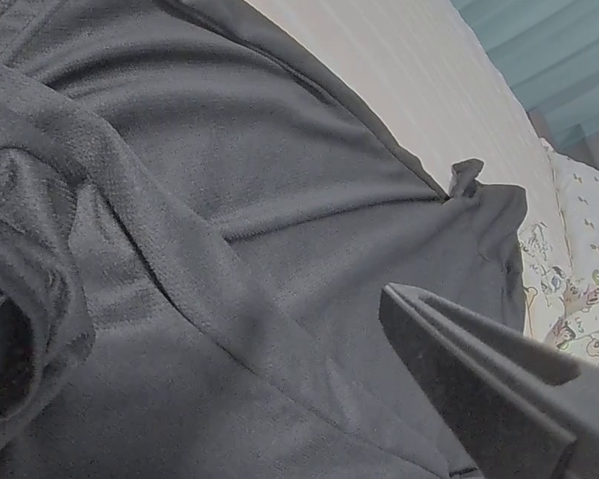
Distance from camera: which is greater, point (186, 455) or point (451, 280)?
point (451, 280)
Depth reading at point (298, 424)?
roughly 7.2 in
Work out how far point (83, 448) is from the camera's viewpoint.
roughly 4.4 in
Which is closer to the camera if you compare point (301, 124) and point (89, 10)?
point (89, 10)
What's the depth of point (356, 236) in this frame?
roughly 10.3 in
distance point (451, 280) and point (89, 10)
roughly 13.8 in
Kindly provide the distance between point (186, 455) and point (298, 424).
roughly 2.3 in
